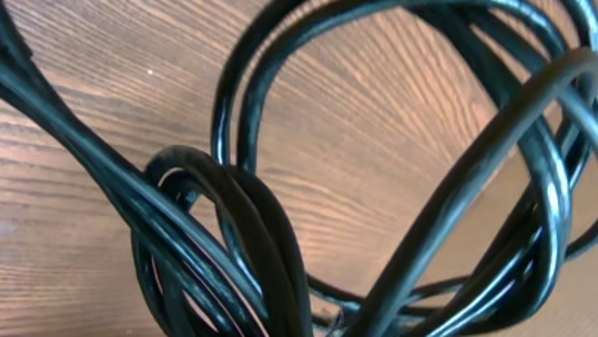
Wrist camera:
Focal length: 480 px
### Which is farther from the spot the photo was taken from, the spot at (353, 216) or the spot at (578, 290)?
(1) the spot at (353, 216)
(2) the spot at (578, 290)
(2)

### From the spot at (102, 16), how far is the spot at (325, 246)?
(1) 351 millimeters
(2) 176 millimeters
(1)

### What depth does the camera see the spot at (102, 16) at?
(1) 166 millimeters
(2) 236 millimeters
(2)

